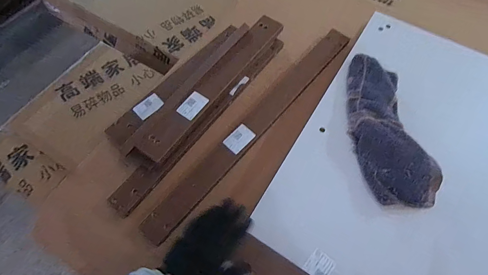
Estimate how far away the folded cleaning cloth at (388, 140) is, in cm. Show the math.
Endpoints: (354, 55), (426, 208)
True size ~ 32.3 cm
Apparent size = sqrt((426 - 354)**2 + (208 - 55)**2) = 169 px
Focal length ~ 300 px
Depth = focal length * true size / apparent size = 300 * 32.3 / 169 = 57.3 cm
